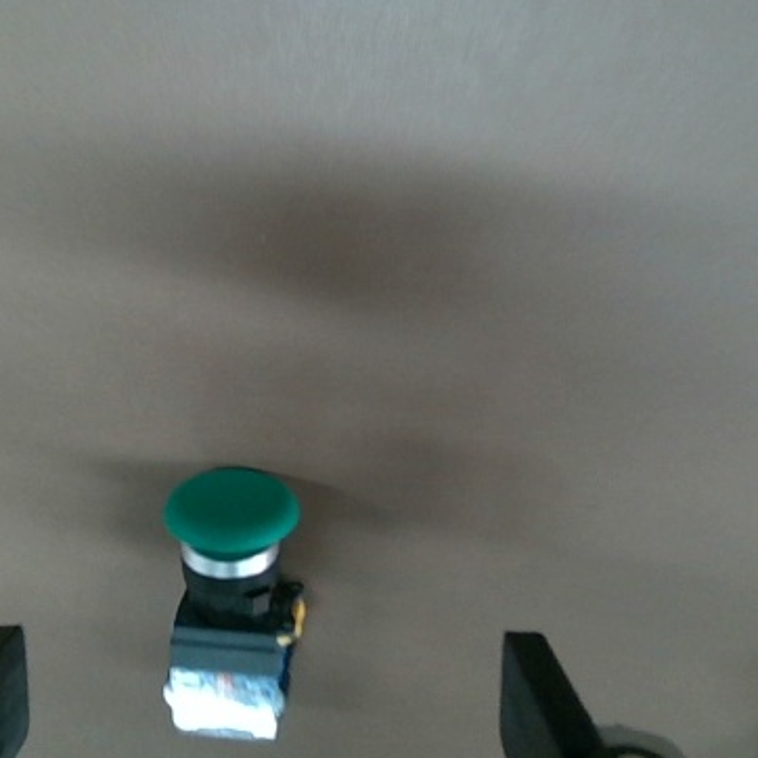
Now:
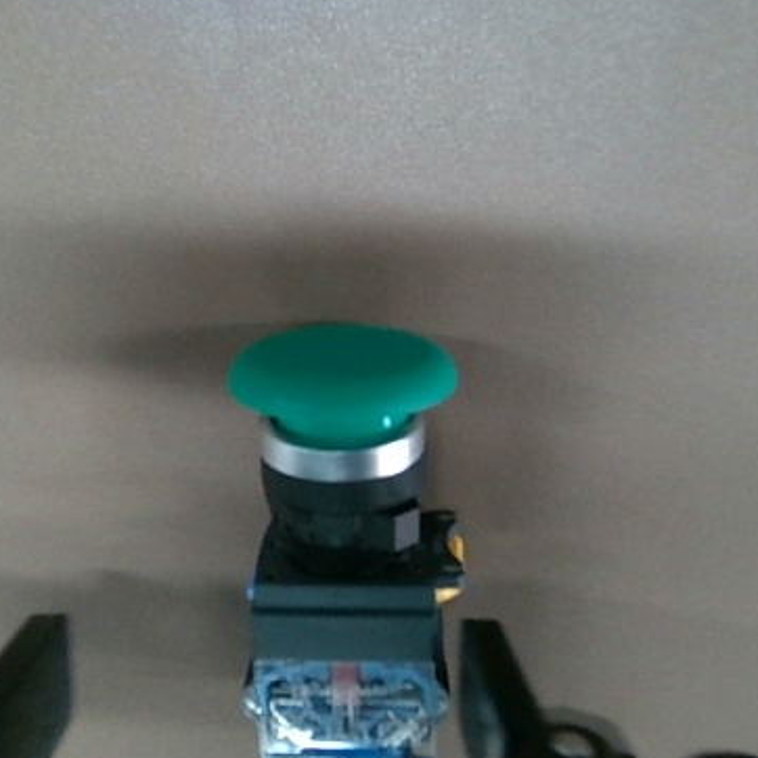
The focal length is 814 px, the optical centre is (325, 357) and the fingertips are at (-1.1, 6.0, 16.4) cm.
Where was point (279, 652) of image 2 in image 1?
[187, 665]
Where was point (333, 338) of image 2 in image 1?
[229, 484]
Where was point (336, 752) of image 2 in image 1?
[219, 726]
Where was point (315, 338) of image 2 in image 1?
[216, 486]
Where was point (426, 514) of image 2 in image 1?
[285, 584]
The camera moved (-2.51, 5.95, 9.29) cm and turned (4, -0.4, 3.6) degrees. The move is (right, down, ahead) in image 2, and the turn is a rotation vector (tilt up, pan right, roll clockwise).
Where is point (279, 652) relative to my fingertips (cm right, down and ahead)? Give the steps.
Same point in image 1: (187, 665)
Lens distortion: small
Corrected for the turn = (187, 665) rotated by (-4, 0.4, -3.6) degrees = (211, 740)
Parallax in y = 740 - 652 = 88 px
Pixels from centre = 740 - 357 = 383 px
Depth = (focal length · move down - pixels from centre · move ahead) / parallax = (814 · 5.95 - 383 · 9.29) / 88 = (4843.3 - 3558.07) / 88 = 1285.23 / 88 = 14.6 cm
Right of the camera = (x - centre x) · depth / focal length = (279 - 325) · 14.6 / 814 = -0.8 cm
Down from the camera = (y - centre y) · depth / focal length = (652 - 357) · 14.6 / 814 = 5.3 cm
From the fingertips = (right, down, depth) - fingertips = (-0.8, 5.3, 14.6) - (-1.1, 6.0, 16.4) = (0.3, -0.7, -1.8) cm
Between the fingers? yes
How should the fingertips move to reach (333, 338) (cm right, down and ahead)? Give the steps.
Same point in image 1: (229, 484)
Lens distortion: small
Corrected for the turn = (229, 484) rotated by (-4, 0.4, -3.6) degrees = (244, 549)
Parallax in y = 549 - 338 = 211 px
Pixels from centre = 549 - 357 = 192 px
Depth = (focal length · move down - pixels from centre · move ahead) / parallax = (814 · 5.95 - 192 · 9.29) / 211 = (4843.3 - 1783.68) / 211 = 3059.62 / 211 = 14.5 cm
Right of the camera = (x - centre x) · depth / focal length = (333 - 325) · 14.5 / 814 = 0.1 cm
Down from the camera = (y - centre y) · depth / focal length = (338 - 357) · 14.5 / 814 = -0.3 cm
From the fingertips = (right, down, depth) - fingertips = (0.1, -0.3, 14.5) - (-1.1, 6.0, 16.4) = (1.2, -6.3, -1.9) cm
Between the fingers? no
